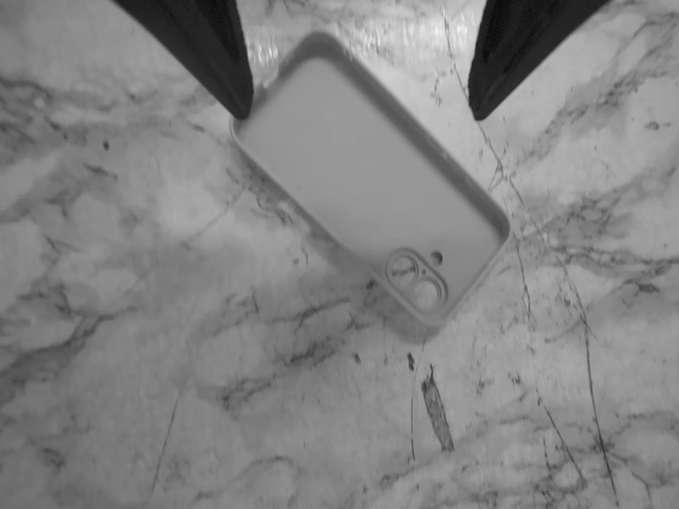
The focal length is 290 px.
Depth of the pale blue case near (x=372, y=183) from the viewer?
157 mm
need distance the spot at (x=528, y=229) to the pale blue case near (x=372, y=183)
94 mm
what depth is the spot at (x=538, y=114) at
160 mm
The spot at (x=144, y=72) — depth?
160 mm
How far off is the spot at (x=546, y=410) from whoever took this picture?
154 mm
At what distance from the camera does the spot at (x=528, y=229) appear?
158 mm
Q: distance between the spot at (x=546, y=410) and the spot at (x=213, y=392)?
188 mm
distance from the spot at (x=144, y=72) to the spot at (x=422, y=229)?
166 mm
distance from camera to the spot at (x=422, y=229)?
156 mm
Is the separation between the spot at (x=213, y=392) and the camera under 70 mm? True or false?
false
